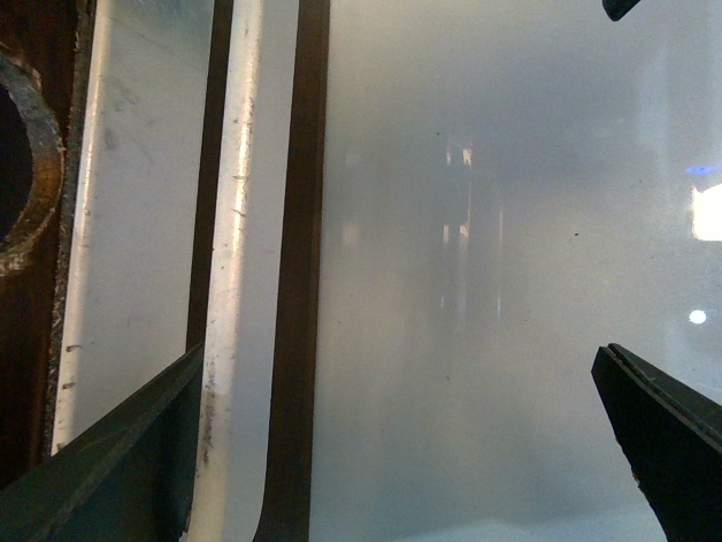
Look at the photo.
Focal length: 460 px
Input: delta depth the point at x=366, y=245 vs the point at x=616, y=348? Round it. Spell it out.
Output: Eighteen centimetres
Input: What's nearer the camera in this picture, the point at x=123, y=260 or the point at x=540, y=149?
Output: The point at x=123, y=260
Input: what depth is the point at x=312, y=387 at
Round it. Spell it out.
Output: Twenty-six centimetres
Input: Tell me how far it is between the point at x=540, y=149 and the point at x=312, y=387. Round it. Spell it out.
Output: Eighteen centimetres
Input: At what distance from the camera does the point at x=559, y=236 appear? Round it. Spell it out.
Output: Twenty-three centimetres
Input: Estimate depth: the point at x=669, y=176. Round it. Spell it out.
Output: Twenty-one centimetres
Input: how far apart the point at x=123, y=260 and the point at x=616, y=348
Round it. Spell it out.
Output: Eleven centimetres
